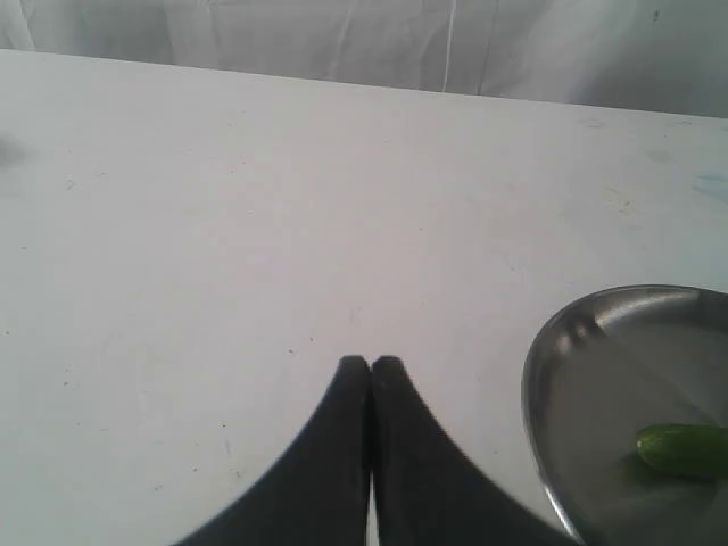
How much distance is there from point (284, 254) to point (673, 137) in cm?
51.2

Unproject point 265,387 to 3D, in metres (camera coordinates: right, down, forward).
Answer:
(-0.053, 0.077, 0.308)

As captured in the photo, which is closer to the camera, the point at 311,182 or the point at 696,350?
the point at 696,350

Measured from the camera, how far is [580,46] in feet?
2.256

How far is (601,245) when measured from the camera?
45.6 cm

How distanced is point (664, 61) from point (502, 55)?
0.195m

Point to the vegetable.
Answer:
(685, 449)

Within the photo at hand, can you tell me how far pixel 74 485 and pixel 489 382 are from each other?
0.709 feet

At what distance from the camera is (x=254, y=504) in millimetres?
67

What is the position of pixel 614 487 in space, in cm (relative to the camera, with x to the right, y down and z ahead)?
(12.3, 11.7, 27.6)

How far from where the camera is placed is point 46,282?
0.365 meters

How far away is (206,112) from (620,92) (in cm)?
51.2

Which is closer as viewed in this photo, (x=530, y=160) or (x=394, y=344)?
(x=394, y=344)

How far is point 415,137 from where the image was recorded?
0.612 m

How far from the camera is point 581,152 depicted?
607 millimetres

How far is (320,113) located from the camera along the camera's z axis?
651mm

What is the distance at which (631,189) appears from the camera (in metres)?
0.544

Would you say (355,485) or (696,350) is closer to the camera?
(355,485)
